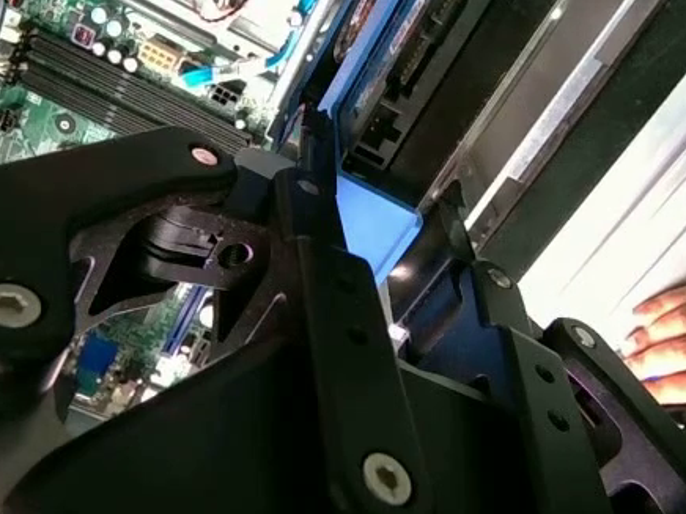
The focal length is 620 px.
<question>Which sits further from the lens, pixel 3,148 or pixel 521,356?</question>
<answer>Pixel 3,148 is farther.</answer>
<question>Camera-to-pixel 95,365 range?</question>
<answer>Estimated at 0.438 metres.</answer>
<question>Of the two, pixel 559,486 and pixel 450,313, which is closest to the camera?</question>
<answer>It's pixel 559,486.</answer>
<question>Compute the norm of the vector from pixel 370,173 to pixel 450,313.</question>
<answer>Best guess: 0.041 metres.</answer>
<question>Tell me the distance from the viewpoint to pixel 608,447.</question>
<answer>Maybe 0.108 metres.</answer>
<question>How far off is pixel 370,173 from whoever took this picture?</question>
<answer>Roughly 0.146 metres from the viewpoint.</answer>
